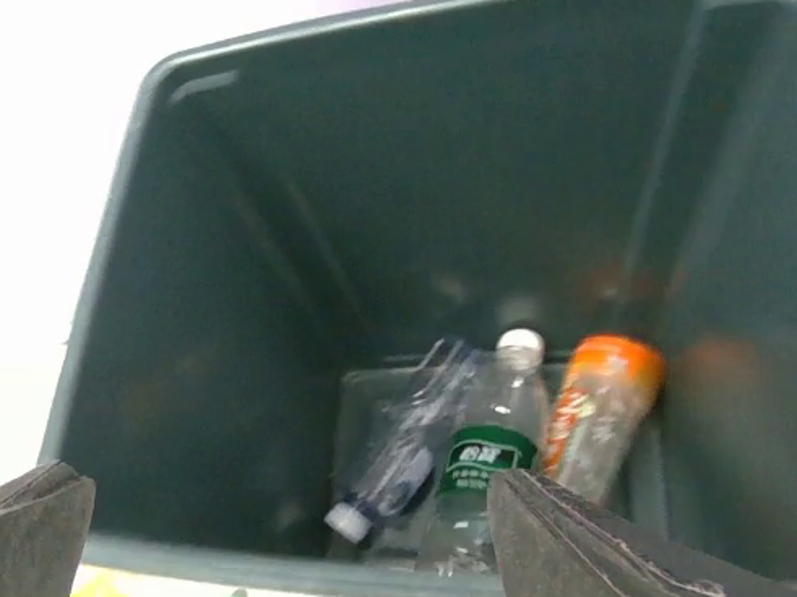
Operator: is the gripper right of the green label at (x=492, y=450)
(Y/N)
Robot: N.
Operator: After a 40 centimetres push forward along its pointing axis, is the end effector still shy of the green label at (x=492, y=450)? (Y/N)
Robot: N.
